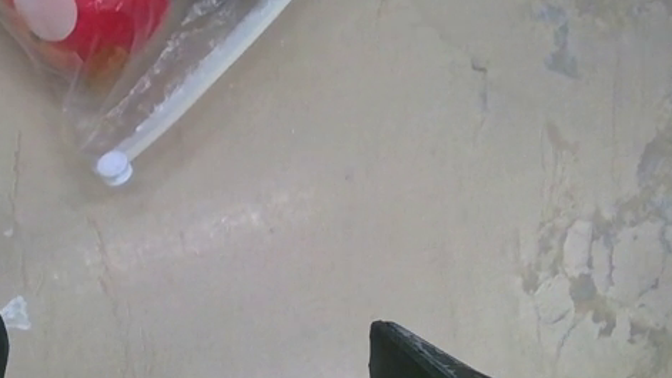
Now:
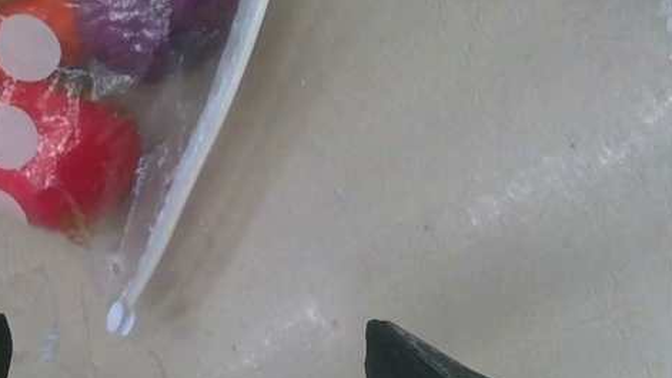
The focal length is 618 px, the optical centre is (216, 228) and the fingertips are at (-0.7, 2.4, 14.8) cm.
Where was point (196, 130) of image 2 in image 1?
[234, 31]
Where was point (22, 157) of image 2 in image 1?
out of view
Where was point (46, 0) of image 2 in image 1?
out of view
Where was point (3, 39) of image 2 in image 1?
out of view
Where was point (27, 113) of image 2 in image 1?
out of view
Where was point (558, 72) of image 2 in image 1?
[432, 107]
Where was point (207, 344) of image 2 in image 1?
[155, 225]
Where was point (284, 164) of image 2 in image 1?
[256, 96]
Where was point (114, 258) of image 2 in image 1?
[108, 114]
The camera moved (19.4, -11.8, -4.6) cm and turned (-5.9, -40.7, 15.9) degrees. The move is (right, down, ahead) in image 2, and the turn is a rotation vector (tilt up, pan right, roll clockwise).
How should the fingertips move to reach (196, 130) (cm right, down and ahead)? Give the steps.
Match in image 1: (234, 31)
Lens distortion: small
With the camera's turn undone = (234, 31) rotated by (5.9, 40.7, -15.9) degrees = (685, -191)
Shift in x = 685 − 196 = 489 px
Pixels from centre = 685 − 216 = 469 px
Depth = (focal length × move right − pixels from centre × move ahead) / shift = (618 × 19.4 − 469 × (-4.6)) / 489 = (11989.2 − (-2157.4)) / 489 = 14146.6 / 489 = 28.9 cm
Right of the camera = (x − centre x) × depth / focal length = (196 − 216) × 28.9 / 618 = -0.9 cm
Down from the camera = (y − centre y) × depth / focal length = (130 − 228) × 28.9 / 618 = -4.6 cm
From the fingertips = (right, down, depth) − fingertips = (-0.9, -4.6, 28.9) − (-0.7, 2.4, 14.8) = (-0.2, -7.0, 14.1) cm
Would the fingertips close on that exact spot? no
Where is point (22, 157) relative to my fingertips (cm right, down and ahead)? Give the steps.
Match in image 1: out of view, so can't triangulate
Depth by eye ≈ 28.2 cm
Right of the camera = (x − centre x) × depth / focal length = (22 − 216) × 28.2 / 618 = -8.9 cm
Down from the camera = (y − centre y) × depth / focal length = (157 − 228) × 28.2 / 618 = -3.2 cm
From the fingertips = (right, down, depth) − fingertips = (-8.9, -3.2, 28.2) − (-0.7, 2.4, 14.8) = (-8.2, -5.6, 13.4) cm
Would the fingertips close on that exact spot? no
